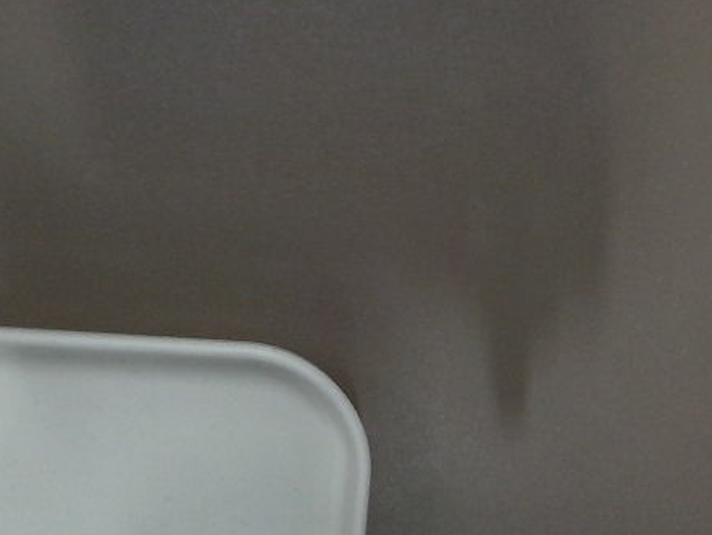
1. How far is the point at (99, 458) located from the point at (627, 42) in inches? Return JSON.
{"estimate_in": 7.1}
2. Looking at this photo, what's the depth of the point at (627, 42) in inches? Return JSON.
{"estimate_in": 7.6}
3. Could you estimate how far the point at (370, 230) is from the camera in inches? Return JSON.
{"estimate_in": 7.9}
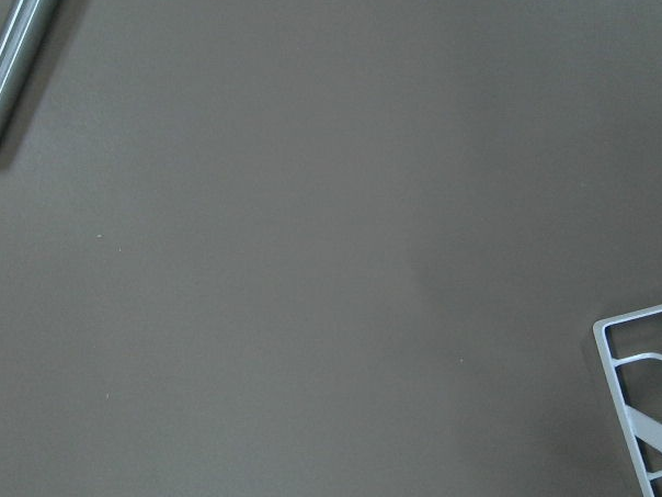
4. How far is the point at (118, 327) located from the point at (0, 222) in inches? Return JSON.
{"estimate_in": 4.8}
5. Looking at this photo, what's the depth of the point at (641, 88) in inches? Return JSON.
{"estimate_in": 13.9}
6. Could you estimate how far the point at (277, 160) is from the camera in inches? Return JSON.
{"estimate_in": 14.5}
